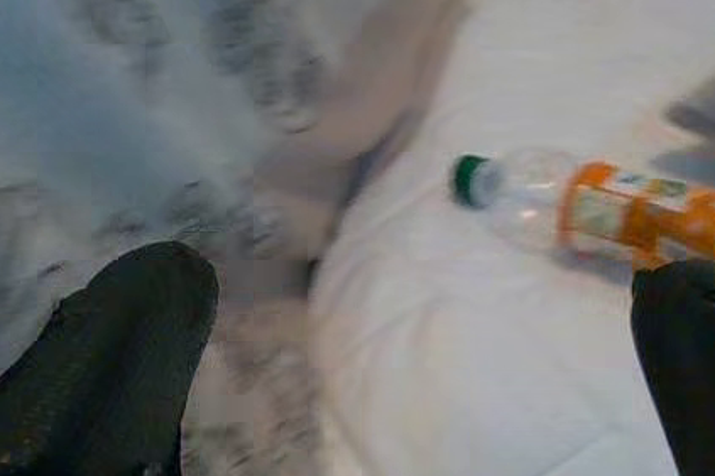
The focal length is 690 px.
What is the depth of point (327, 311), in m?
0.402
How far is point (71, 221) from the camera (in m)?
0.233
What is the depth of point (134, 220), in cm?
26.8
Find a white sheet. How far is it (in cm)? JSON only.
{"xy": [502, 453], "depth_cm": 31.3}
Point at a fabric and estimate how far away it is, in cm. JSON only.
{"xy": [109, 39], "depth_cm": 26.3}
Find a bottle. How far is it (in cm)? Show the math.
Position in the image: (540, 198)
Edge pixels: (600, 254), (616, 166)
Span in the image = sqrt((616 - 600)^2 + (254 - 166)^2) = 89 px
Physical span: about 5.0 cm
Distance from the camera = focal length * physical span / span in the image = 690 * 5.0 / 89 = 38.8 cm
